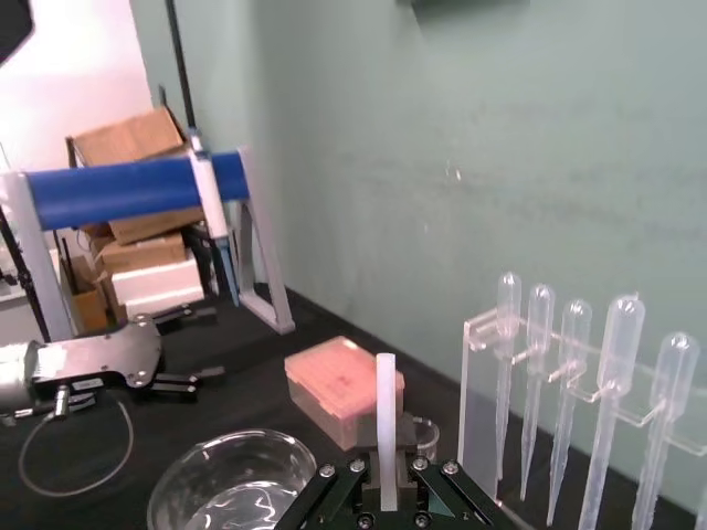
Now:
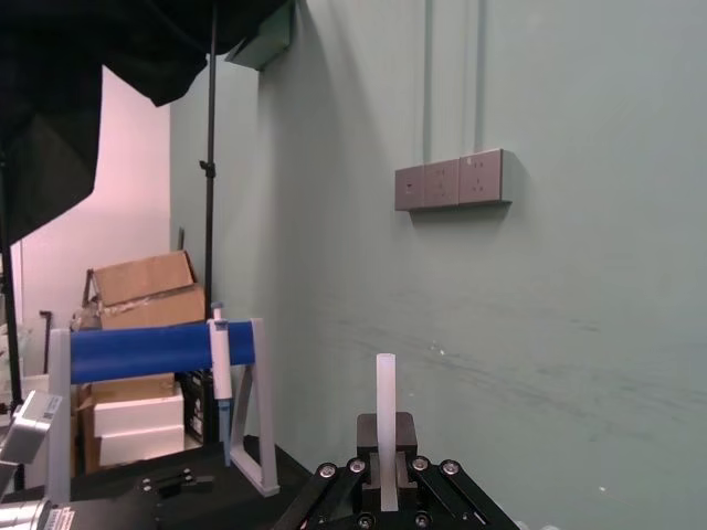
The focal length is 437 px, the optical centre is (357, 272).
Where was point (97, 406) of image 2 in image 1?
[114, 277]
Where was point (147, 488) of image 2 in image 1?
[142, 324]
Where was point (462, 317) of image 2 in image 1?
[481, 129]
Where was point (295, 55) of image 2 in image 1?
out of view
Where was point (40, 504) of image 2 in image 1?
[24, 344]
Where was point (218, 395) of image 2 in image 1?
[212, 234]
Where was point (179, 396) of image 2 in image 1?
[192, 261]
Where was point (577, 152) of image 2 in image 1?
out of view
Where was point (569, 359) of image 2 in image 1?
[609, 158]
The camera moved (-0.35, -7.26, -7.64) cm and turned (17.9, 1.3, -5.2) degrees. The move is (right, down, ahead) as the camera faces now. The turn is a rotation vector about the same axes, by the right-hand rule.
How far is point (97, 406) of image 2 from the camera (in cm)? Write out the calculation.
Same point in image 1: (114, 277)
Lens distortion: small
Corrected for the turn = (114, 277) rotated by (-17.9, -1.3, 5.2) degrees = (83, 395)
Shift in x = 83 − 97 = -14 px
Pixels from centre = 83 − 357 = -274 px
Depth = (focal length × move right − pixels from centre × move ahead) / shift = (437 × (-0.35) − (-274) × (-7.64)) / (-14) = (-152.95 − 2093.36) / (-14) = -2246.31 / (-14) = 160.5 cm
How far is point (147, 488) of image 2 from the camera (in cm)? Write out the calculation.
Same point in image 1: (142, 324)
Lens distortion: small
Corrected for the turn = (142, 324) rotated by (-17.9, -1.3, 5.2) degrees = (100, 451)
Shift in x = 100 − 147 = -47 px
Pixels from centre = 100 − 357 = -257 px
Depth = (focal length × move right − pixels from centre × move ahead) / shift = (437 × (-0.35) − (-257) × (-7.64)) / (-47) = (-152.95 − 1963.48) / (-47) = -2116.43 / (-47) = 45.0 cm
